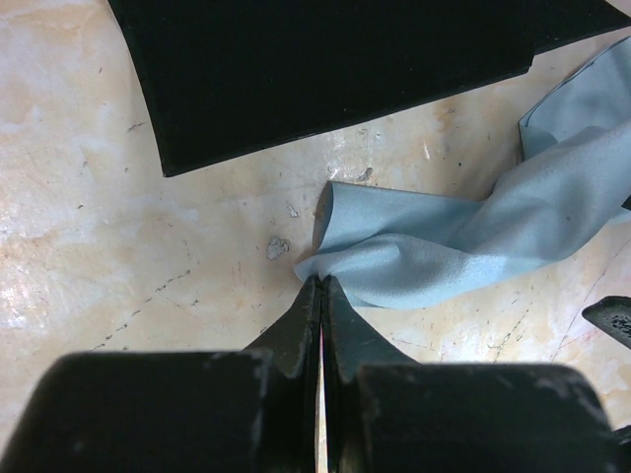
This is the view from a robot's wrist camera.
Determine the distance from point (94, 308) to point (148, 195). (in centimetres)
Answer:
4.4cm
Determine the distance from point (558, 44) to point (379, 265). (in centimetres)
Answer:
9.4cm
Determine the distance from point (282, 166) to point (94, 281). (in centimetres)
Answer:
7.5cm
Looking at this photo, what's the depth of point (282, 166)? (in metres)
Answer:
0.136m
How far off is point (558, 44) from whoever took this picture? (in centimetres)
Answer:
12.2cm
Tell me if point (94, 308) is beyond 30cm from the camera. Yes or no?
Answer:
no
